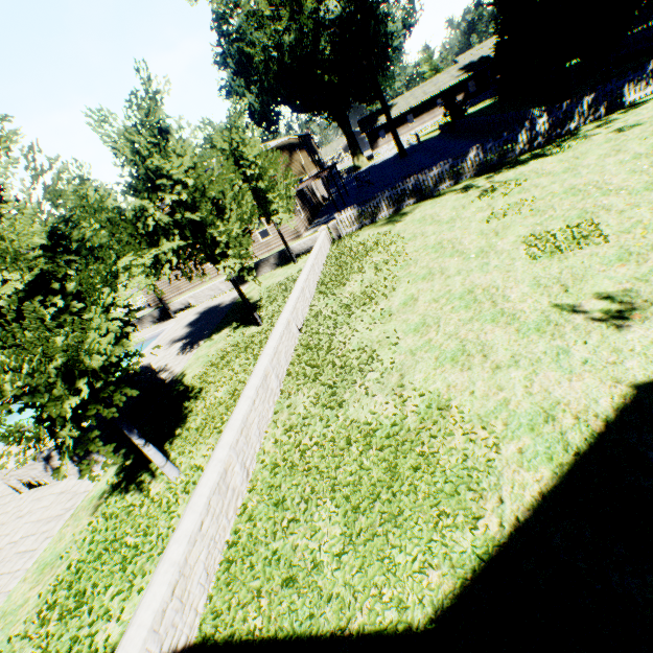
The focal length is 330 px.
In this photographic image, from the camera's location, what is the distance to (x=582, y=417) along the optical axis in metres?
4.21

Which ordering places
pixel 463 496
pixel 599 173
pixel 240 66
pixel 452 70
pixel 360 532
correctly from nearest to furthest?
pixel 463 496 < pixel 360 532 < pixel 599 173 < pixel 240 66 < pixel 452 70

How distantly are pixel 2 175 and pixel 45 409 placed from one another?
3.34 meters

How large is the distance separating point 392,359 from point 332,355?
5.65 feet

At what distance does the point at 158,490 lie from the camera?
7.00 meters

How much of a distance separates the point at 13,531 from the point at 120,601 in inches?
229

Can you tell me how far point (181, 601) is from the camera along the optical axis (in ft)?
13.5

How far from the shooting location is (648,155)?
377 inches

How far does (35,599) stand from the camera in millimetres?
5996

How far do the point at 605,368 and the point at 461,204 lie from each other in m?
10.9

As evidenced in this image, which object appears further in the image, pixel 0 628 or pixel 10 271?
pixel 0 628

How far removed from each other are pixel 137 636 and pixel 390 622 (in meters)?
2.70

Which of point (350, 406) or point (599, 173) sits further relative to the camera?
point (599, 173)

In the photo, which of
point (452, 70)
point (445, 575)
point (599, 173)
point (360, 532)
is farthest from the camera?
point (452, 70)

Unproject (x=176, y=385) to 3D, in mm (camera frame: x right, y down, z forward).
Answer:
(-5227, 2030, 11600)

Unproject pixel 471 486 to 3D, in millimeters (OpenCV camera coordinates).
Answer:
(1784, 1967, 4126)

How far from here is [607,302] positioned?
561 centimetres

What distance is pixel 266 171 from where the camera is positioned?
53.3ft

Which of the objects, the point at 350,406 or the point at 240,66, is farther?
the point at 240,66

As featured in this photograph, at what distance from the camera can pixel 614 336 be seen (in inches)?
196

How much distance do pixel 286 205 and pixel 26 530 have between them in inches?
578

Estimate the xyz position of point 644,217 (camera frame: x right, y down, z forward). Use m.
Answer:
(6.77, -2.32, 7.14)

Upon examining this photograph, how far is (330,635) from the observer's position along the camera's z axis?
3.49 m
